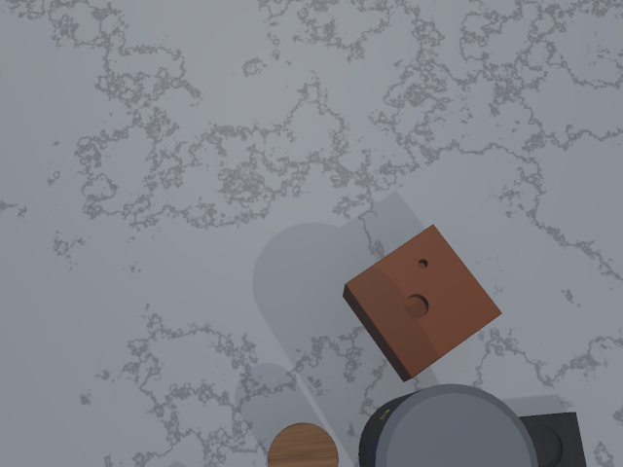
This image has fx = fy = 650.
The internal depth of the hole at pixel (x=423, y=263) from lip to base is 1 centimetre.
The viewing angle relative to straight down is 16°.
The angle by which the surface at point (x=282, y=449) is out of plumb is 90°.
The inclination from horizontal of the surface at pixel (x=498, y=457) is 0°.
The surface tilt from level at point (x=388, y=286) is 0°.
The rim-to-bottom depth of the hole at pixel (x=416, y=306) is 1 centimetre.
